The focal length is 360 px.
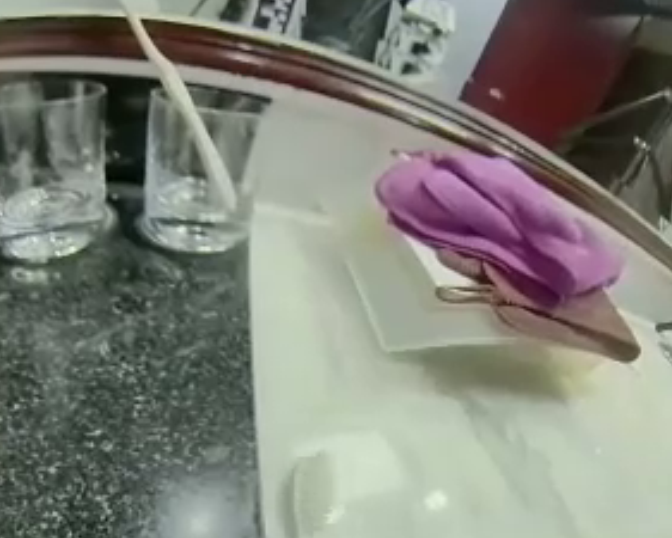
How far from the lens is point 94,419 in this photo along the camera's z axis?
0.12m

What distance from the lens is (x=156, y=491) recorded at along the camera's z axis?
0.11 meters

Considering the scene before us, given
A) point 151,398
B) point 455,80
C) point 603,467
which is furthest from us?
point 455,80

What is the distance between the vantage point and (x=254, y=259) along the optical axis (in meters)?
0.26

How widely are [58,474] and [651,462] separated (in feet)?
1.32

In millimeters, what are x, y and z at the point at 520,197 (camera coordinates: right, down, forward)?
(119, -52, 231)

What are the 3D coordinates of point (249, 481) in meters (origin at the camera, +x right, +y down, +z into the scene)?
(-0.035, 0.081, 0.121)

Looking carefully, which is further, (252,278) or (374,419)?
(252,278)

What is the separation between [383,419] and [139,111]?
11.01 inches

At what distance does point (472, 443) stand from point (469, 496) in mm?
35

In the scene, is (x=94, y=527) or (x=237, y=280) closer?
(x=94, y=527)

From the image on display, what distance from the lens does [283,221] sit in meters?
0.32

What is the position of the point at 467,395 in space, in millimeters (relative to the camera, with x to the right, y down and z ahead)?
(83, 75, 206)

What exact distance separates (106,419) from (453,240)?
213mm

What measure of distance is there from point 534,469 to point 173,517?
19.4 cm

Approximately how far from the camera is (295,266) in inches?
10.41

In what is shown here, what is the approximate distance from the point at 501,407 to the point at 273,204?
0.25 meters

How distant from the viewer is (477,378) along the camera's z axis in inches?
8.81

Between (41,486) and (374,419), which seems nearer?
(41,486)

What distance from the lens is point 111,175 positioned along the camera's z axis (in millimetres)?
286

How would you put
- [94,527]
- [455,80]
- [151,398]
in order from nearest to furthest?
1. [94,527]
2. [151,398]
3. [455,80]

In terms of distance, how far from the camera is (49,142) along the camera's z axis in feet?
0.56

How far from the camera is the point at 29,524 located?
0.08 metres
